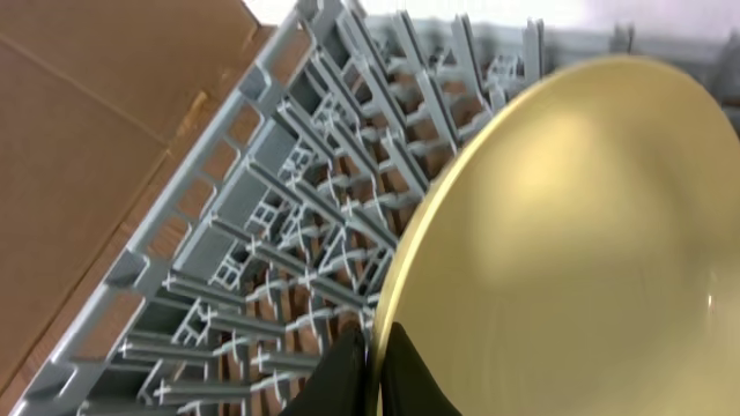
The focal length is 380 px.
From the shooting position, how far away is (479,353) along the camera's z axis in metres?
0.129

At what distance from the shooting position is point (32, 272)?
0.418 meters

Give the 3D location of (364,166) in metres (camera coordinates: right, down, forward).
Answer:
(-0.007, -0.035, 0.317)

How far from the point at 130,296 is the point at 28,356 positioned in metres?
0.260

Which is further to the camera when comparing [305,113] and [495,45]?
[305,113]

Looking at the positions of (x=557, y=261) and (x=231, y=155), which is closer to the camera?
(x=557, y=261)

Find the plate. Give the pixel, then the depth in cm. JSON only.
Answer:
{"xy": [578, 254], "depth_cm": 14.1}

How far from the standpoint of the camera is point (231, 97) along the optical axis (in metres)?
0.319

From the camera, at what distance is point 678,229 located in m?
0.153

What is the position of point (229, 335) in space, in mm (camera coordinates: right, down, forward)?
(-128, 113, 333)

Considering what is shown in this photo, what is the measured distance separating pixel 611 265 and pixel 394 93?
0.787 feet

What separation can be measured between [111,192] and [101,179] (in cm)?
2.1

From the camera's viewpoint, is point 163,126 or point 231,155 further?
point 163,126

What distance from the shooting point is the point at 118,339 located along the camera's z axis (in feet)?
1.010

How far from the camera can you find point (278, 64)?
0.364 metres

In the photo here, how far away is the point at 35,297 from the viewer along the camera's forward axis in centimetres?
42.8

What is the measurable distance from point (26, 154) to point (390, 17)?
39.4 cm

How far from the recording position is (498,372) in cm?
13.4
